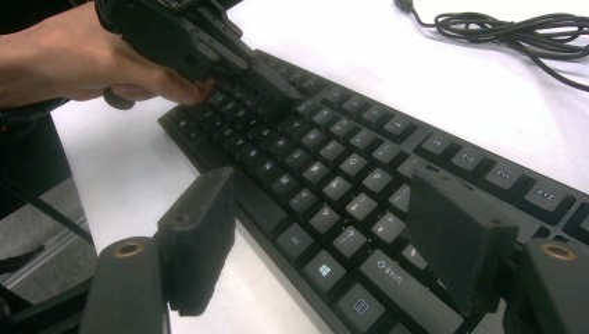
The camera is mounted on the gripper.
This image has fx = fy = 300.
In the depth comparison of the surface at 267,93 and the surface at 132,315, the closer one is the surface at 132,315.
The surface at 274,74 has a depth from the camera of 222 mm.
Of the surface at 128,216 and the surface at 65,28, the one farther from the camera is the surface at 128,216.
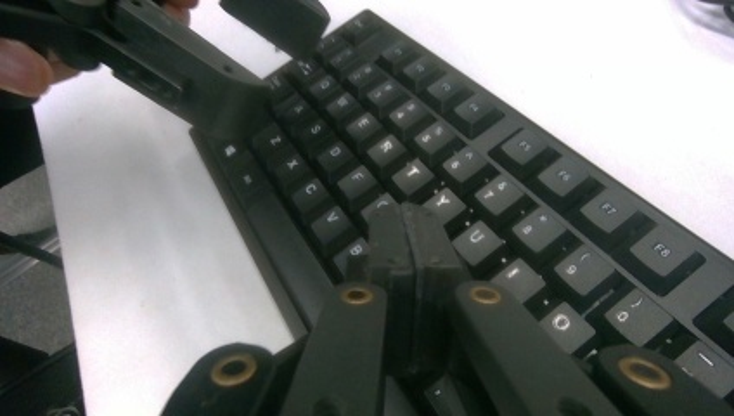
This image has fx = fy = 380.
In the depth comparison of the surface at 101,375 and the surface at 132,172, the closer one is the surface at 101,375.
The surface at 347,104 has a depth from the camera of 184 mm.
Of the surface at 386,252 and the surface at 594,42, the one farther from the camera is the surface at 594,42.
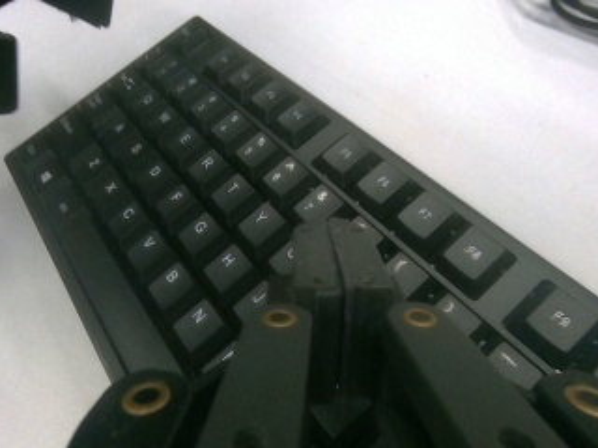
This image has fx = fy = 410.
The surface at 180,79 has a depth from the camera of 196 mm.
Of the surface at 83,142 and the surface at 55,351, the one farther from the camera is the surface at 83,142.
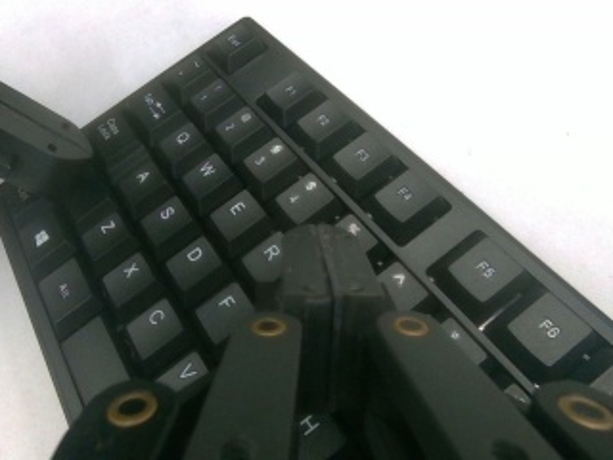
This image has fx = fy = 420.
The surface at 90,236 has a depth from the camera of 132 mm.
Of the surface at 64,215 and the surface at 315,229, the one farther from the camera is the surface at 64,215.
